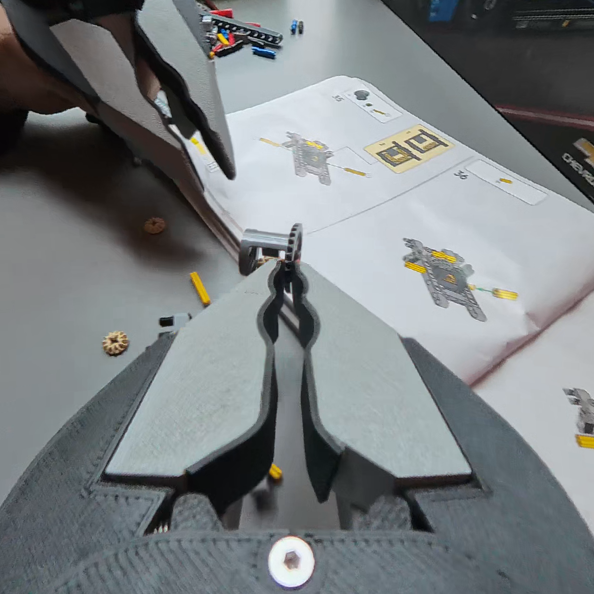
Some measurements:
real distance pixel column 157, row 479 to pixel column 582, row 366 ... 21 centimeters.
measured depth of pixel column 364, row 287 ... 21 centimeters.
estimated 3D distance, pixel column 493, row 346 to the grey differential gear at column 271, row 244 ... 12 centimeters.
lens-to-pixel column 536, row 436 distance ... 17 centimeters.
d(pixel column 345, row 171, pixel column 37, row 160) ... 22 centimeters.
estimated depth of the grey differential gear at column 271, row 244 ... 15 centimeters.
